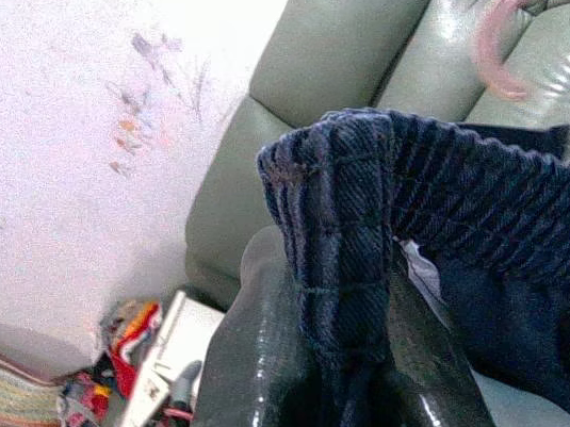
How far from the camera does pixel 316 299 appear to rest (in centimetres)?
6.0

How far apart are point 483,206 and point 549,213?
0.018 m

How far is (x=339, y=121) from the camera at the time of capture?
62 millimetres

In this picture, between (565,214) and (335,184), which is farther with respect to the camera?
(565,214)

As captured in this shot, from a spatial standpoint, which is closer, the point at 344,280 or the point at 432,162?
the point at 344,280

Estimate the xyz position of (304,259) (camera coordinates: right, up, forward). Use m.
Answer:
(0.003, -0.007, 0.061)

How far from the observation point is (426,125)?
0.085 m

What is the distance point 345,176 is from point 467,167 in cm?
4.4

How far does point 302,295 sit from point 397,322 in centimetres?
1.5

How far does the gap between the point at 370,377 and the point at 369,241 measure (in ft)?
0.062

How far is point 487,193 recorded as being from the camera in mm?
93

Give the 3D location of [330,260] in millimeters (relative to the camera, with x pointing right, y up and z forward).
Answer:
(6, -7, 60)

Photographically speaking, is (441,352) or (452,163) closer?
(441,352)

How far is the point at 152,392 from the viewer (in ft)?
3.190

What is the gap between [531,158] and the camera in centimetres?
9.3

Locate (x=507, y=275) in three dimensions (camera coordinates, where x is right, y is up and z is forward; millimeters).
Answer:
(56, -15, 106)

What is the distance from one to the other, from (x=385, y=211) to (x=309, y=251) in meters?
0.012

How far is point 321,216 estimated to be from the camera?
61 mm

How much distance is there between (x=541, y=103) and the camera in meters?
0.803

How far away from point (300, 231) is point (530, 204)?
0.207ft

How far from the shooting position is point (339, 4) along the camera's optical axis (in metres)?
0.989
